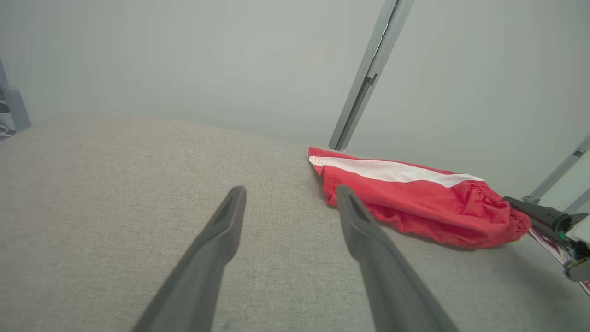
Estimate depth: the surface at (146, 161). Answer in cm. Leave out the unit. 28.6
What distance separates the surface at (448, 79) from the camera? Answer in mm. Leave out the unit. 672
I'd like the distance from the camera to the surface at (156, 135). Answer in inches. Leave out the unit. 13.8
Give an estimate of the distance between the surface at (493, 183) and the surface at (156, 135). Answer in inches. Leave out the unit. 46.8
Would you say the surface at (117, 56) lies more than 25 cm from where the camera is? Yep.
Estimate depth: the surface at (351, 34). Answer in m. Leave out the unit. 0.577
